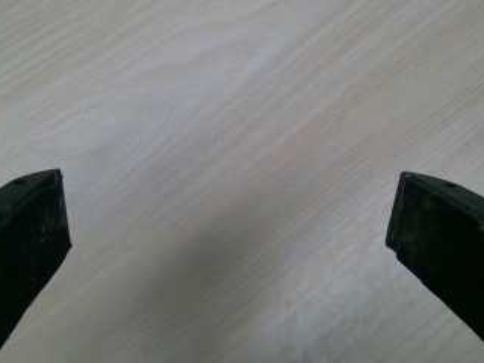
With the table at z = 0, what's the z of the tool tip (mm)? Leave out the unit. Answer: 47
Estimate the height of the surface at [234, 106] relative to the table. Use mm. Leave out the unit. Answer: 0
